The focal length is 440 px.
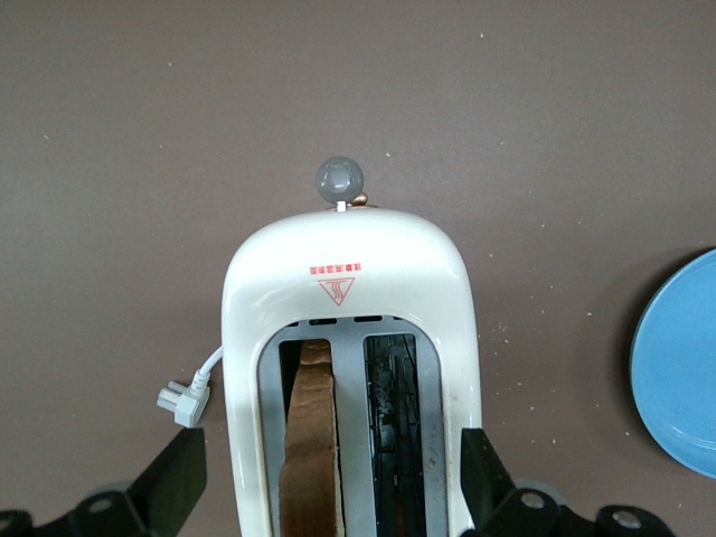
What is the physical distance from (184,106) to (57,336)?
23.0cm

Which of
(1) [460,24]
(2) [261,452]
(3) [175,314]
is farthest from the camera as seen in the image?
(3) [175,314]

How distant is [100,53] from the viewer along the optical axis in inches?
14.01

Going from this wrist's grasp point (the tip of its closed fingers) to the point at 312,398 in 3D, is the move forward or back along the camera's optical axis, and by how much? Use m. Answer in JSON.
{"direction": "forward", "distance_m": 0.030}

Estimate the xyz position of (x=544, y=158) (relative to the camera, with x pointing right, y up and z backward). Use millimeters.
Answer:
(150, 94, -353)

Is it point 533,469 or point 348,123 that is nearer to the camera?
point 348,123

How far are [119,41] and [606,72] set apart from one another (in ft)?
1.307

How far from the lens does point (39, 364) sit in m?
0.384

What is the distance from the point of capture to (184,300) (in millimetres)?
374

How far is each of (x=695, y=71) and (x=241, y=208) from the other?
383 millimetres

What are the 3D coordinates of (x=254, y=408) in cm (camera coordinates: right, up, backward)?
(-5.3, -6.7, -21.2)

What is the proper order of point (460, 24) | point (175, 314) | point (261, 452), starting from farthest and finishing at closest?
1. point (175, 314)
2. point (460, 24)
3. point (261, 452)

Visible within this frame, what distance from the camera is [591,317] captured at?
0.365m

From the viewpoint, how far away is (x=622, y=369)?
0.368 metres

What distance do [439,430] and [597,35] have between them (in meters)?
0.333

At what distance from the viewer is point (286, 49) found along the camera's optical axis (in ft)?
1.152

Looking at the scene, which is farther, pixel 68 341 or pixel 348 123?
pixel 68 341

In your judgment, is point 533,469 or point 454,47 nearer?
point 454,47

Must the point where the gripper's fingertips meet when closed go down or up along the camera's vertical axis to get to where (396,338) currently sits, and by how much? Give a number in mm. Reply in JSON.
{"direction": "up", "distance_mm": 29}

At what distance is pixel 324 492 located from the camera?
0.499ft

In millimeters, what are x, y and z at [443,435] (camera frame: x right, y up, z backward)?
(40, -79, -211)

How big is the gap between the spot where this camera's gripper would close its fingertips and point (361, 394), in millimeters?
50

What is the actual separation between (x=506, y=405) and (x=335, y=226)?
258 mm

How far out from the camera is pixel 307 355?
0.738ft

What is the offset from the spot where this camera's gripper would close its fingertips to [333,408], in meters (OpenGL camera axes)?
(-0.002, 0.001, -0.033)

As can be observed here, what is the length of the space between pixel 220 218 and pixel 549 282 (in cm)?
28.2

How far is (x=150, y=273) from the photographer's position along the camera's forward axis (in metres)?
0.373
